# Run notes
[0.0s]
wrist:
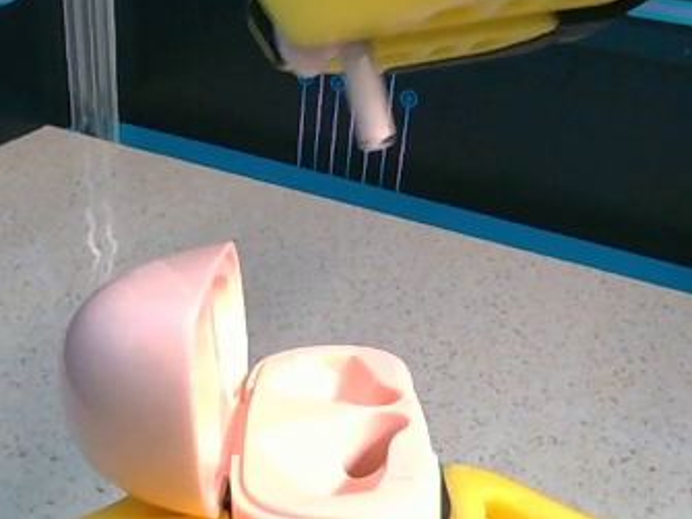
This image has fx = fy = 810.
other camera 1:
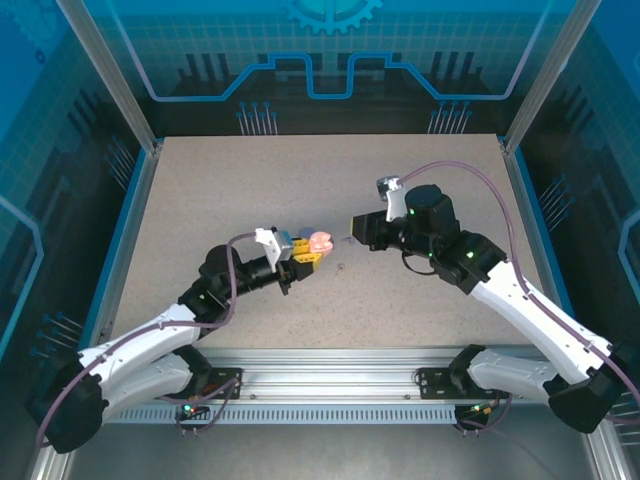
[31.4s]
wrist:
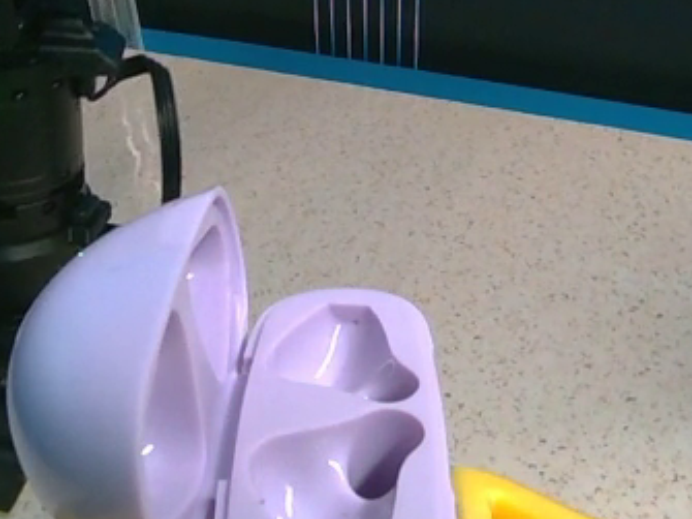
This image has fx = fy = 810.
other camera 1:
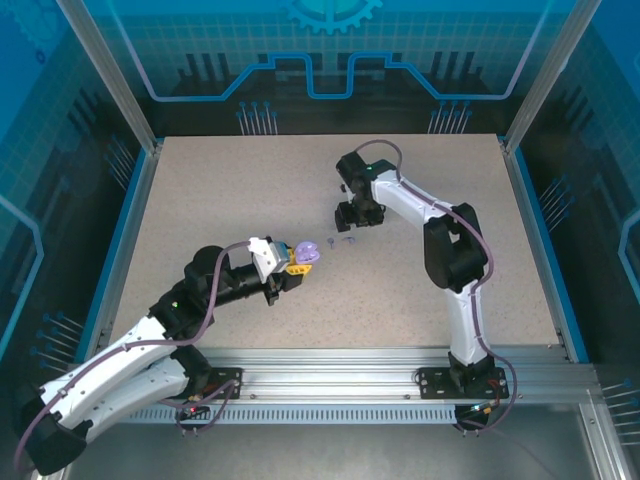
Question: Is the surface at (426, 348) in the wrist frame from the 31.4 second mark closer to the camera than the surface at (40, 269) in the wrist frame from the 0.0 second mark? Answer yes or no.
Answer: yes

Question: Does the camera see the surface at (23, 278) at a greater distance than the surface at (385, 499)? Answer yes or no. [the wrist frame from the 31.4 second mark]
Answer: yes

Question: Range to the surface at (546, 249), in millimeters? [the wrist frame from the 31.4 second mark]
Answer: 559 mm

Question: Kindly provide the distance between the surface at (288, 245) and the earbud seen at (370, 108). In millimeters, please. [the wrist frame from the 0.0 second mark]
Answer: 539 mm

